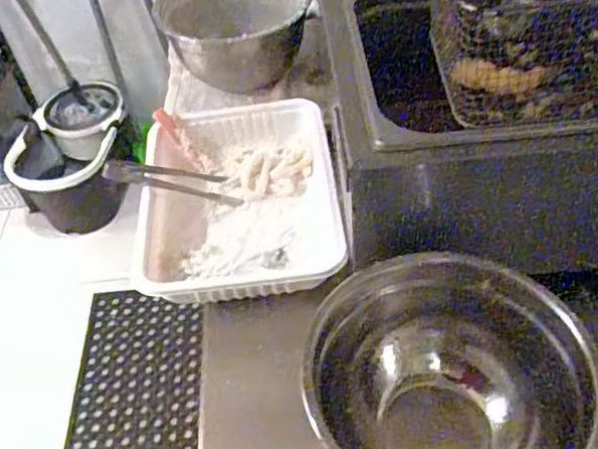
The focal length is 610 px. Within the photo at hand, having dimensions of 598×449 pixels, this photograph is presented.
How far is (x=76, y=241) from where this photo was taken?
71.82 inches

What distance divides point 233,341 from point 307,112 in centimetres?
27.7

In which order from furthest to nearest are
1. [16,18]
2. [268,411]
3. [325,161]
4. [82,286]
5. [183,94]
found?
[82,286] → [16,18] → [183,94] → [325,161] → [268,411]

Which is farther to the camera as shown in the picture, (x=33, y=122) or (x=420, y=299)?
(x=33, y=122)

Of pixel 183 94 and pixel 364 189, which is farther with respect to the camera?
pixel 183 94

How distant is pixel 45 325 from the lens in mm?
1911

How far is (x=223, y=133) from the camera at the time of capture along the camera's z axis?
2.368ft

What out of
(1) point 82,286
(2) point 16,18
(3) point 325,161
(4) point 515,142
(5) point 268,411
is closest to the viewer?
(4) point 515,142

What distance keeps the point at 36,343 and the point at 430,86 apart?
1.628m

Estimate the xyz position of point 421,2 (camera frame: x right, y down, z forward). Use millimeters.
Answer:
(129, -233, 641)

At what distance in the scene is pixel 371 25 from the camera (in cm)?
68.5

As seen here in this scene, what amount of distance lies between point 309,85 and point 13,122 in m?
1.244

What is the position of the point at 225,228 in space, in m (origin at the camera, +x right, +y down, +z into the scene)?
(-0.077, 0.004, 0.645)

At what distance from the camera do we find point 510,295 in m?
0.461

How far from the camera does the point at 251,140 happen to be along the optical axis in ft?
2.363

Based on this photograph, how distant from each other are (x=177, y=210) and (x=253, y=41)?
0.230 m

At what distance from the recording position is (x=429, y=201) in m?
0.466

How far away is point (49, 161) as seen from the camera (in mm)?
1749

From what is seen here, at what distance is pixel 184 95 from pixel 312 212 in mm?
299

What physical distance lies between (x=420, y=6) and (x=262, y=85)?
0.231 metres

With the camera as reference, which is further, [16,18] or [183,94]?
[16,18]

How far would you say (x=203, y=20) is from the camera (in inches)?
35.52

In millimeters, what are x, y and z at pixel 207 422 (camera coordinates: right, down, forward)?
(-90, 194, 600)
